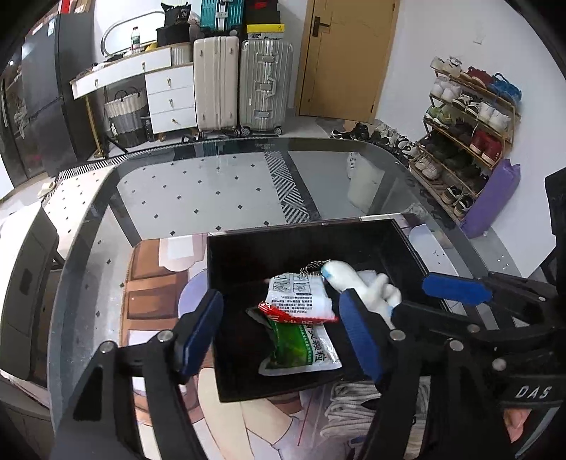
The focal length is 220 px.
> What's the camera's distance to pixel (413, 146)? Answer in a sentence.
The depth at pixel (413, 146) is 1.42 meters.
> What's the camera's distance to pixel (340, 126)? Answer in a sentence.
The depth at pixel (340, 126) is 1.77 meters.
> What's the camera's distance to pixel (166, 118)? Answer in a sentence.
The depth at pixel (166, 118) is 1.20 meters.
